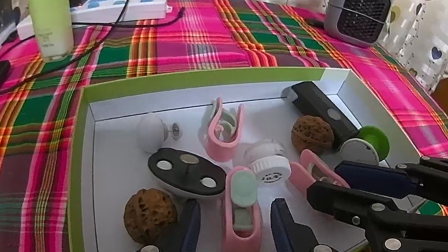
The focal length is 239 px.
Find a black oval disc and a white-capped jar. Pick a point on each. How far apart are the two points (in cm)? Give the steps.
Black oval disc: pixel (187, 172), depth ≈ 12.8 cm
White-capped jar: pixel (270, 166), depth ≈ 13.6 cm
Gap in the image plane ≈ 4.6 cm
Depth gap = 13.6 - 12.8 = 0.8 cm
Distance = sqrt(gap in the image plane^2 + depth gap^2) = sqrt(4.6^2 + 0.8^2) = 4.7 cm
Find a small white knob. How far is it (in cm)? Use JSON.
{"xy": [152, 132], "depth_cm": 14.0}
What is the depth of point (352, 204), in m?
0.112
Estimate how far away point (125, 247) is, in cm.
11.4
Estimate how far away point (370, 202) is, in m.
0.106
